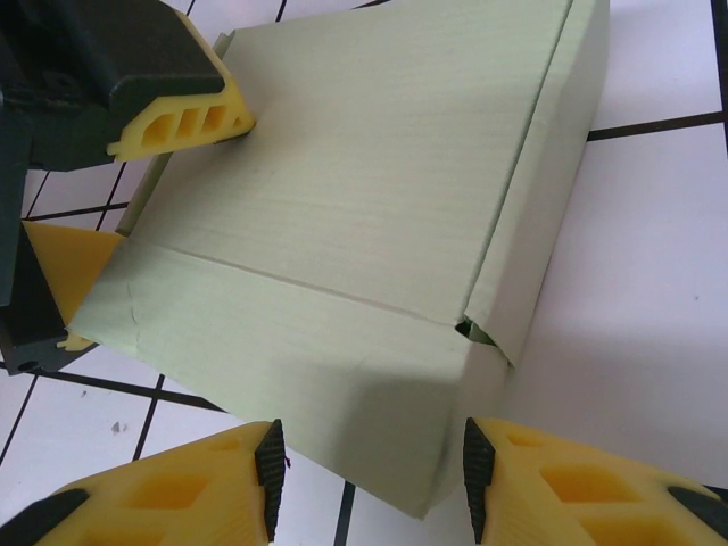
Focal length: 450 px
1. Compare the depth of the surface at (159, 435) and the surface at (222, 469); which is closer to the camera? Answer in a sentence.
Between the surface at (222, 469) and the surface at (159, 435), the nearer to the camera turns out to be the surface at (222, 469).
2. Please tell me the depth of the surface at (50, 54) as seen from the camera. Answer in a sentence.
The picture puts the surface at (50, 54) at a depth of 10.6 cm.
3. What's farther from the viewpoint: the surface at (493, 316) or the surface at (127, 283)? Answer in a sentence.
Comparing the surface at (127, 283) and the surface at (493, 316), the more distant object is the surface at (127, 283).
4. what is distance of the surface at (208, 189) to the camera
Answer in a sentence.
The estimated depth of the surface at (208, 189) from the camera is 16.1 cm.
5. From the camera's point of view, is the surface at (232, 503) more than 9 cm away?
No
